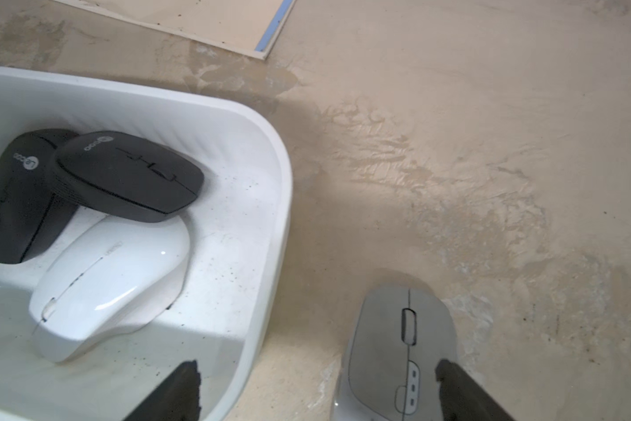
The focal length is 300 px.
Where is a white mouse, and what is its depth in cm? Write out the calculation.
Location: (114, 278)
Opposite edges: (77, 238), (139, 327)
Apparent size = sqrt((139 - 77)^2 + (327 - 238)^2) = 108 px
Actual size ≈ 6.8 cm
Depth = focal length * actual size / apparent size = 300 * 6.8 / 108 = 18.9 cm
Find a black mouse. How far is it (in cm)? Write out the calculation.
Location: (114, 173)
Opposite edges: (112, 215), (137, 137)
Apparent size = sqrt((137 - 112)^2 + (215 - 137)^2) = 82 px
Actual size ≈ 5.6 cm
Depth = focal length * actual size / apparent size = 300 * 5.6 / 82 = 20.5 cm
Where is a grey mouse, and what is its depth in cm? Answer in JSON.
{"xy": [386, 406], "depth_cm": 14.7}
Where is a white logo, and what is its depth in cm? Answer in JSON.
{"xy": [29, 162], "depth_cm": 21.1}
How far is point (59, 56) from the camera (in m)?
0.283
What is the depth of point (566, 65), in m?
0.237
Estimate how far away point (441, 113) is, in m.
0.234
